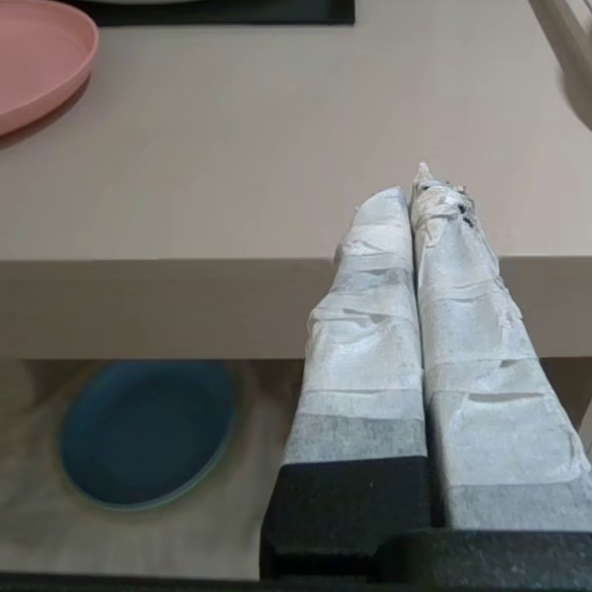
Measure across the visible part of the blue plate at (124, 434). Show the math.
Real size ≈ 18.4 cm
Endpoints: (59, 434), (228, 434)
Size in pixels = 228 - 59 = 169 px
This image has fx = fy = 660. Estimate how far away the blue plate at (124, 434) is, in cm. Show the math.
Distance = focal length · real size / size in pixels = 660 · 18.4 / 169 = 71.9 cm
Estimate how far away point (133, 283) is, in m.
0.32
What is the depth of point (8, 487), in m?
0.67
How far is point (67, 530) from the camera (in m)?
0.64
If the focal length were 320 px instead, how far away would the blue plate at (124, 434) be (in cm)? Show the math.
Distance = focal length · real size / size in pixels = 320 · 18.4 / 169 = 34.8 cm
